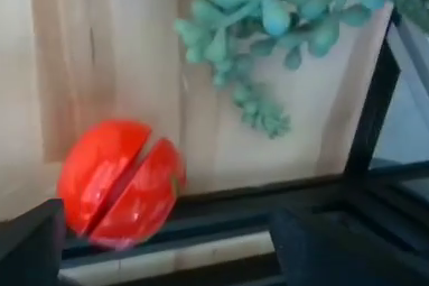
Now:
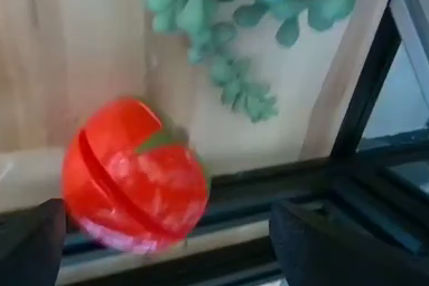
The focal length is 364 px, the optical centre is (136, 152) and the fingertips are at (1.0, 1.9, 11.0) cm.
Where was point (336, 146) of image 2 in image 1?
[349, 164]
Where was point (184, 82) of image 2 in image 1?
[210, 104]
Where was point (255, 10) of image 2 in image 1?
[267, 44]
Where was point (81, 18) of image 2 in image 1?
[129, 51]
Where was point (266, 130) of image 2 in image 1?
[282, 147]
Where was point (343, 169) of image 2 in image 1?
[355, 184]
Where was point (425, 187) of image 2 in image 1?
out of view
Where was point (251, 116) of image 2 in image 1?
[268, 132]
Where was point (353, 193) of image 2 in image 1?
[365, 204]
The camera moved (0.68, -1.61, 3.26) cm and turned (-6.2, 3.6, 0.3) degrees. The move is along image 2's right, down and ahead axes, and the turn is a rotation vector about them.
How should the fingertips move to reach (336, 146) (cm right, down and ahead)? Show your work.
Match in image 1: (349, 164)
Lens distortion: small
With the camera's turn undone = (349, 164) rotated by (6.2, -3.6, -0.3) degrees = (320, 124)
Shift in y = 124 − 146 = -22 px
Pixels from centre = 124 − 152 = -28 px
Depth = (focal length × move down − pixels from centre × move ahead) ÷ shift = (364 × (-1.61) − (-28) × 3.26) ÷ (-22) = (-586.04 − (-91.28)) ÷ (-22) = -494.76 ÷ (-22) = 22.5 cm
Right of the camera = (x − centre x) × depth ÷ focal length = (336 − 136) × 22.5 ÷ 364 = 12.4 cm
Down from the camera = (y − centre y) × depth ÷ focal length = (146 − 152) × 22.5 ÷ 364 = -0.4 cm
Offset = (right, down, depth) − fingertips = (12.4, -0.4, 22.5) − (1.0, 1.9, 11.0) = (11.4, -2.3, 11.5) cm
Between the fingers? no
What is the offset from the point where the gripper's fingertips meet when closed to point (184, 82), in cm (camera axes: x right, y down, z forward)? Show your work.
Match in image 1: (210, 104)
Lens distortion: small
With the camera's turn undone = (210, 104) rotated by (6.2, -3.6, -0.3) degrees = (187, 64)
Shift in y = 64 − 82 = -18 px
Pixels from centre = 64 − 152 = -88 px
Depth = (focal length × move down − pixels from centre × move ahead) ÷ shift = (364 × (-1.61) − (-88) × 3.26) ÷ (-18) = (-586.04 − (-286.88)) ÷ (-18) = -299.16 ÷ (-18) = 16.6 cm
Right of the camera = (x − centre x) × depth ÷ focal length = (184 − 136) × 16.6 ÷ 364 = 2.2 cm
Down from the camera = (y − centre y) × depth ÷ focal length = (82 − 152) × 16.6 ÷ 364 = -3.2 cm
Offset = (right, down, depth) − fingertips = (2.2, -3.2, 16.6) − (1.0, 1.9, 11.0) = (1.2, -5.1, 5.6) cm
Between the fingers? no
